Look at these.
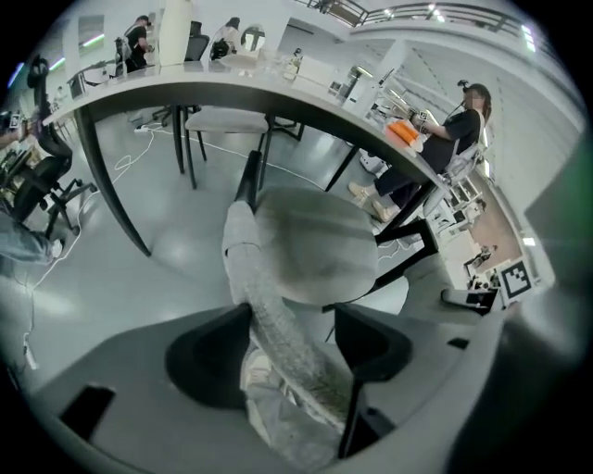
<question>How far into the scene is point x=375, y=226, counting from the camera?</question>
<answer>I'd say 1.293 m.</answer>
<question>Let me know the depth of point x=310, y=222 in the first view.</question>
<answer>Somewhere near 0.395 m.</answer>
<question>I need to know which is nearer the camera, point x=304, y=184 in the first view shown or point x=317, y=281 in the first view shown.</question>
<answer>That's point x=317, y=281 in the first view shown.</answer>
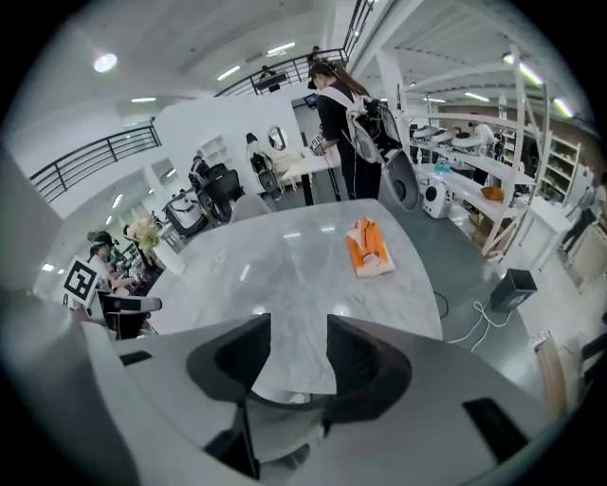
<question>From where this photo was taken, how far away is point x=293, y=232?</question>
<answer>0.550 m or so.</answer>
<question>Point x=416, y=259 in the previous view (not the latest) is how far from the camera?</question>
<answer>Estimated at 0.329 m.</answer>
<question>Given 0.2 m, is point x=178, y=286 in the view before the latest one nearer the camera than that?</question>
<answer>Nope</answer>
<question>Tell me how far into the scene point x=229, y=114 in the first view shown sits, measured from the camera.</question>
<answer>0.603 m.</answer>
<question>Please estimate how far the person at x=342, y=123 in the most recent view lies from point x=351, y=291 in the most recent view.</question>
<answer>Roughly 0.994 m.</answer>
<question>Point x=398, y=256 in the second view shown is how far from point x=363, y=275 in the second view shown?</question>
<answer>roughly 0.116 m</answer>
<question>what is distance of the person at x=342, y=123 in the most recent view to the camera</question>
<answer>I'd estimate 0.731 m.</answer>
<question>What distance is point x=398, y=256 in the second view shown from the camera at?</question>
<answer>Maybe 0.322 m.</answer>
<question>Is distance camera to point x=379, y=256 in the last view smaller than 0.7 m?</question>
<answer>Yep</answer>
